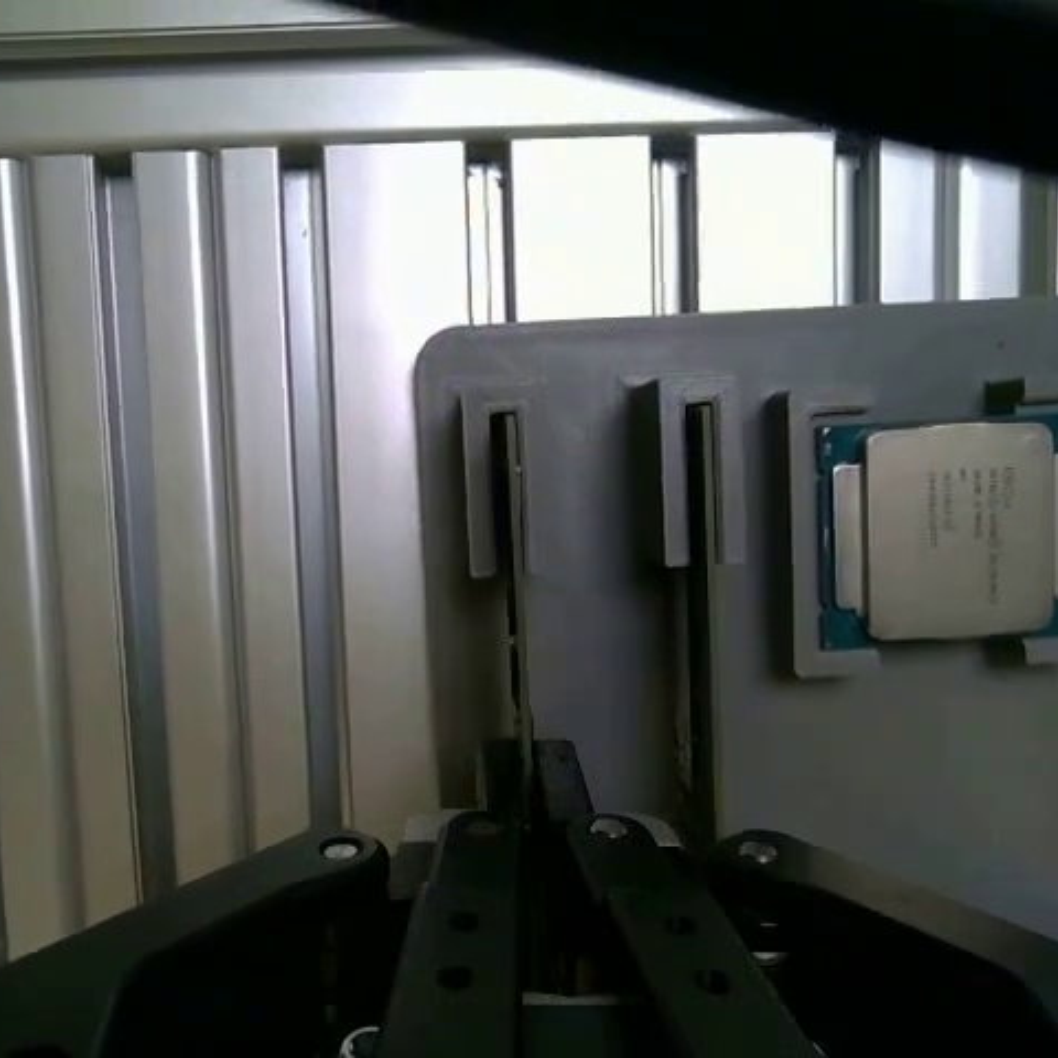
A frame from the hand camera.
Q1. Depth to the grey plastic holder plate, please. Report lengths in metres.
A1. Around 0.188 m.

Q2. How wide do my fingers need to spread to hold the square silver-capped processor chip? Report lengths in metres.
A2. Around 0.037 m.

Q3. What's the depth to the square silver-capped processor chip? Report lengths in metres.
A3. Around 0.169 m.

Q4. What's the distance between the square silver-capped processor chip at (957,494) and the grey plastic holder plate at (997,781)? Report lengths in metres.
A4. Around 0.068 m.

